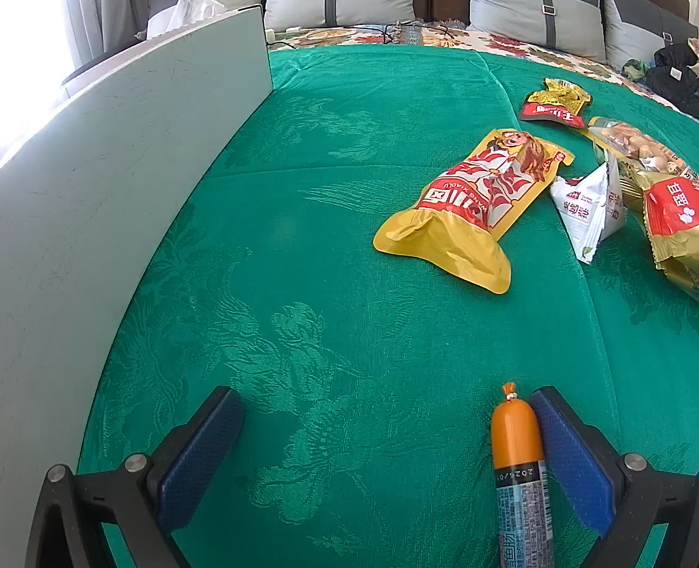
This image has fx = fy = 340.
The estimated depth of the surface at <100, 253> from the camera is 124 millimetres.
Measured from the camera, the surface at <445, 385> is 111 millimetres away.
A string stretched from the surface at <100, 253> to the surface at <311, 223> would measure 108 millimetres.
